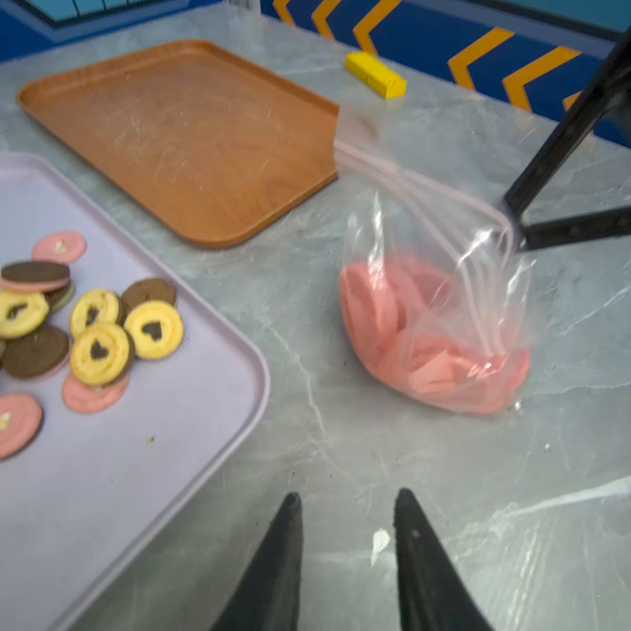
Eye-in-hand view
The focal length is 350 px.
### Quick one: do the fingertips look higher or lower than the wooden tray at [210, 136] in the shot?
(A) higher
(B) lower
B

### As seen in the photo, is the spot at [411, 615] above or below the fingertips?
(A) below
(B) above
A

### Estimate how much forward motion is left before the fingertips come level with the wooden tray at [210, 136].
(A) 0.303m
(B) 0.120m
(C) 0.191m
A

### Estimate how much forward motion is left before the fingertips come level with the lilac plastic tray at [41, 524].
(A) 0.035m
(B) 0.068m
A

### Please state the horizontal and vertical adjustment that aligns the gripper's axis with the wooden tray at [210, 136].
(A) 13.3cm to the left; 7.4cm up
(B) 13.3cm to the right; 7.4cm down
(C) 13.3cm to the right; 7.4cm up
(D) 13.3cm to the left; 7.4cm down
A

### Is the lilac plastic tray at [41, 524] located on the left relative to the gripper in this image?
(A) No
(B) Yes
B

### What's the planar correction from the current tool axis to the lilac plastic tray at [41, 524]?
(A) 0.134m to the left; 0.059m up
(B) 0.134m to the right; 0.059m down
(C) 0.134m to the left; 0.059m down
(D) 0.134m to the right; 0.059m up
C

